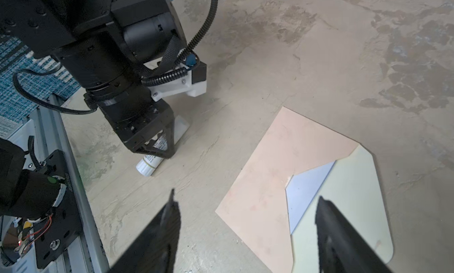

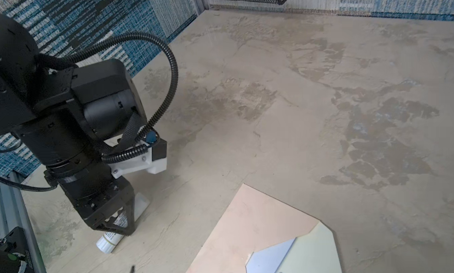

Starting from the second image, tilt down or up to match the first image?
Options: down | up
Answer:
down
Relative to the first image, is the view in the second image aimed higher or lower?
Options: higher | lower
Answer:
higher
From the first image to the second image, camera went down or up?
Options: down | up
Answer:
up
